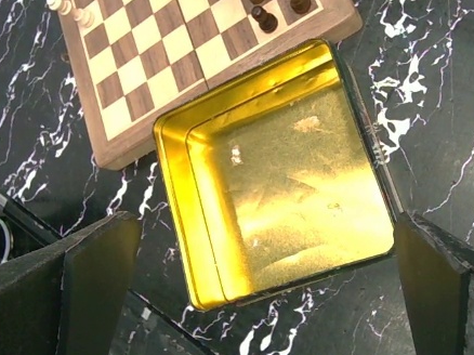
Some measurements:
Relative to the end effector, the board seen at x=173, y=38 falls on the left.
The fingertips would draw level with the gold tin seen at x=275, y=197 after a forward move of 15.8 cm.
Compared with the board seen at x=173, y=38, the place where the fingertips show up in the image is lower.
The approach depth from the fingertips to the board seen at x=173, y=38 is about 29.8 cm.
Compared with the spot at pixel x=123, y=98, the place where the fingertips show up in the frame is lower.
